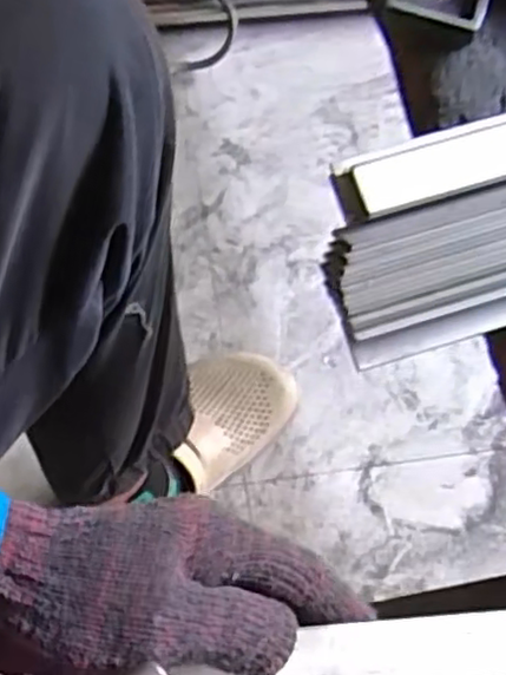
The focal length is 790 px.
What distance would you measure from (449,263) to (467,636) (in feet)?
0.516

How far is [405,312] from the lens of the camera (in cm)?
35.3

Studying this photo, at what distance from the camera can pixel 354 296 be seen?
0.349 m

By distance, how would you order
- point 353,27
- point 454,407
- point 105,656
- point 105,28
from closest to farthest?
1. point 105,656
2. point 105,28
3. point 454,407
4. point 353,27

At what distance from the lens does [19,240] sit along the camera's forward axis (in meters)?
0.313

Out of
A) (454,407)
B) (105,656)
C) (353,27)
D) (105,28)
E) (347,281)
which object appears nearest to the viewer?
(105,656)

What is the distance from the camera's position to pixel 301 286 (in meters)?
0.800

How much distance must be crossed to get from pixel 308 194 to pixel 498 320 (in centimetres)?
49.4

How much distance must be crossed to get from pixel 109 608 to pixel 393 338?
175mm

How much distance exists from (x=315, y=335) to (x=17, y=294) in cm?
48.7

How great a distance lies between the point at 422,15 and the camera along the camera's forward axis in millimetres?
408

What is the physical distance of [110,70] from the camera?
31.5 cm

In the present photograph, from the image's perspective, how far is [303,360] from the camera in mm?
779

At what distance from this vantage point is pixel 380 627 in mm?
301

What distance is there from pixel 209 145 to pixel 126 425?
17.74 inches

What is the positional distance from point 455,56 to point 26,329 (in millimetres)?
239

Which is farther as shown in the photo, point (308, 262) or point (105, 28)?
point (308, 262)

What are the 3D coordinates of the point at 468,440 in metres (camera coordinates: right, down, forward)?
(0.202, 0.101, 0.759)

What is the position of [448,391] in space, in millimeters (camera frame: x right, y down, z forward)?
(184, 55, 772)

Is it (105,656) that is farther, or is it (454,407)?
(454,407)

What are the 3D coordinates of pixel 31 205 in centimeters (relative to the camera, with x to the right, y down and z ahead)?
(-8.5, -4.9, 31.0)

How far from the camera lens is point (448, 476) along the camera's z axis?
2.453 feet

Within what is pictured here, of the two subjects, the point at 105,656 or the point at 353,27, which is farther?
the point at 353,27
